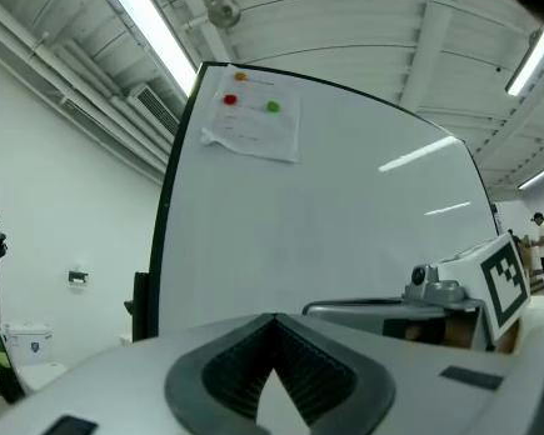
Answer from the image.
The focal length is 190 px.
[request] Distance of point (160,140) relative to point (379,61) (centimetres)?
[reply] Roughly 239.5 cm.
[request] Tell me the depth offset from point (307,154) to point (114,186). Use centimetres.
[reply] Roughly 135.9 cm.
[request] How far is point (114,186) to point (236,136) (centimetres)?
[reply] Roughly 222.1 cm.
